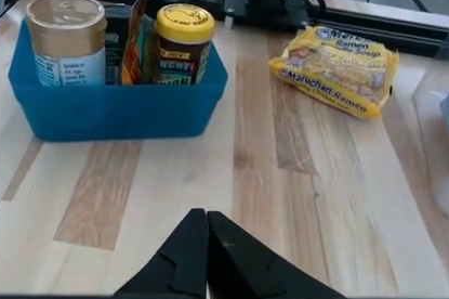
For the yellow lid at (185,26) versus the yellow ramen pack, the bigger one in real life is the yellow ramen pack.
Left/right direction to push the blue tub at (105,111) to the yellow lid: right.
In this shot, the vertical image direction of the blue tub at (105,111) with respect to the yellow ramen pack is down.
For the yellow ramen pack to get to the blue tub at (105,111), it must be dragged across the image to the left.
